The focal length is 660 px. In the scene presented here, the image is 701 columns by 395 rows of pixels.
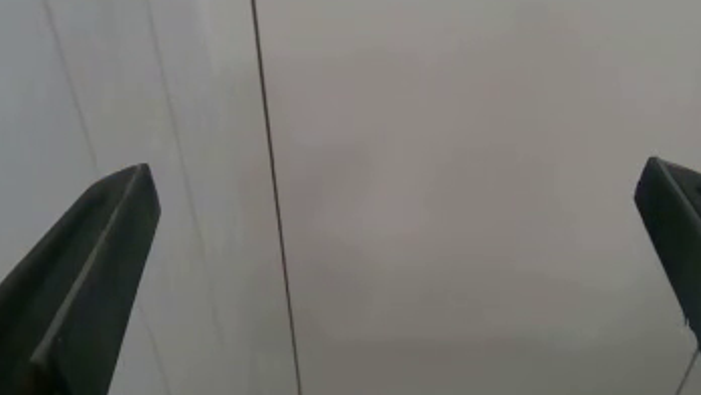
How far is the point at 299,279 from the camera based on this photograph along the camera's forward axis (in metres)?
0.61

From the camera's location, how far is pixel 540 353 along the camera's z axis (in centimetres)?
68.2

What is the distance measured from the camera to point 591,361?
694 millimetres

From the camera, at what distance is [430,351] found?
0.68m

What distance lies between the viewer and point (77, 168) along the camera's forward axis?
27.5 cm

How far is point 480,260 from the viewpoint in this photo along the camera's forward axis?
596mm

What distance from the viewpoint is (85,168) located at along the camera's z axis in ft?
0.93

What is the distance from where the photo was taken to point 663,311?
2.104 feet
